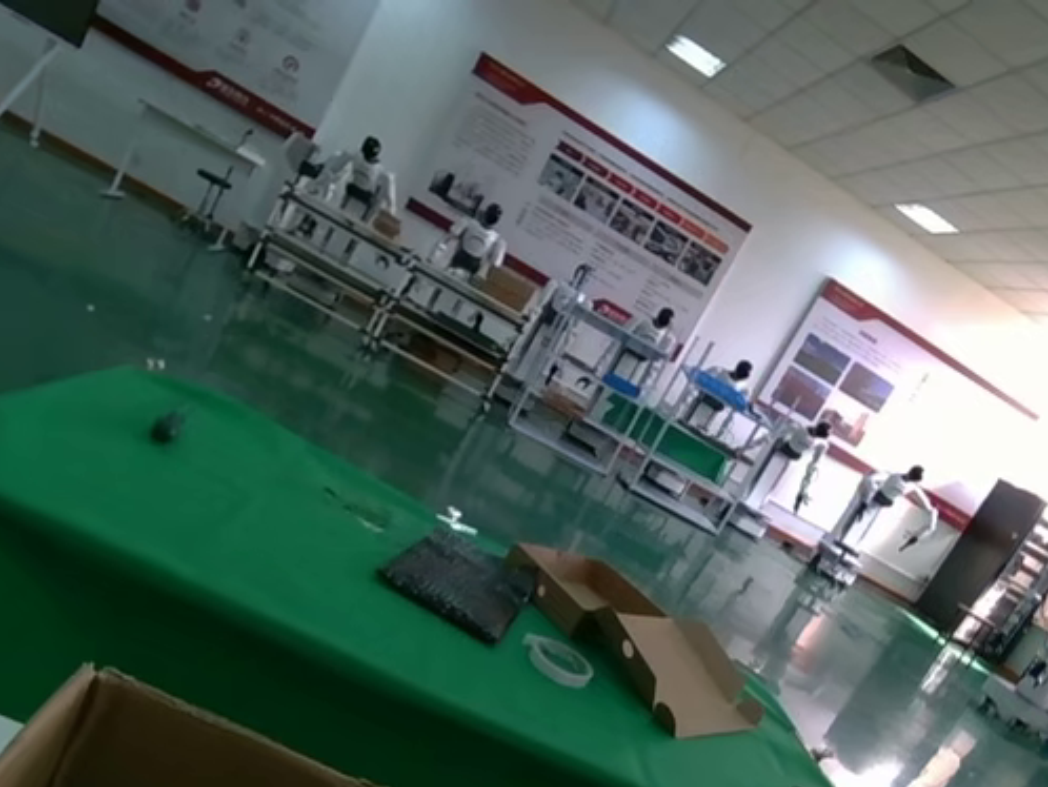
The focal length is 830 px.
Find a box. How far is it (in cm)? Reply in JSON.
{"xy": [682, 674], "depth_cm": 119.4}
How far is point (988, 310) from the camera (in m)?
8.123
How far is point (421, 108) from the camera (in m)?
7.113
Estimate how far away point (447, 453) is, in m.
5.067
